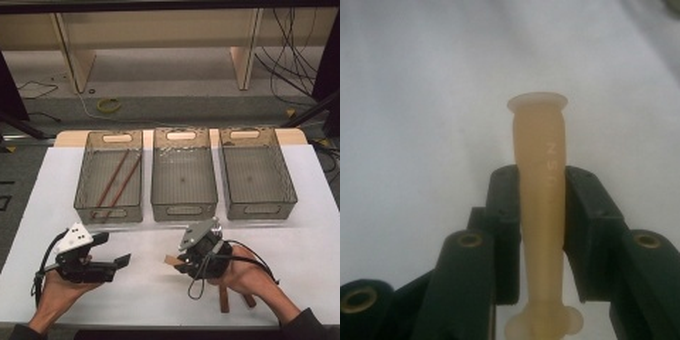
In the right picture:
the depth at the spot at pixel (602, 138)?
About 0.166 meters.
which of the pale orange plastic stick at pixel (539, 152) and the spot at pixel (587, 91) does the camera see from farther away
The spot at pixel (587, 91).
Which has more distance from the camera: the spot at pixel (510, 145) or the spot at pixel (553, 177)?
The spot at pixel (510, 145).
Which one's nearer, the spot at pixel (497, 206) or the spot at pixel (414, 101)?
The spot at pixel (497, 206).
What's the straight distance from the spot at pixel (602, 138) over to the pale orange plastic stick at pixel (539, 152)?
About 0.098 meters.
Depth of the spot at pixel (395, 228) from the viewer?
About 0.150 meters.
